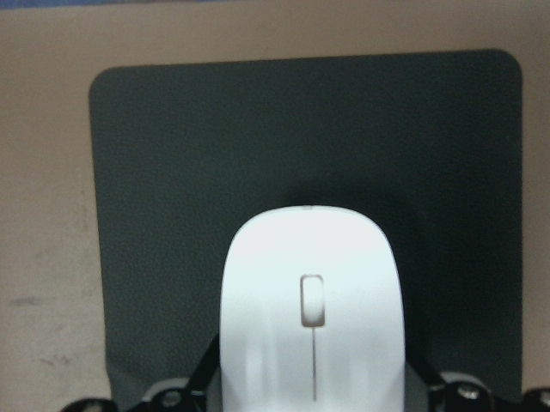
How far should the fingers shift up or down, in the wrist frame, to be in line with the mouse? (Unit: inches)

0.8 inches up

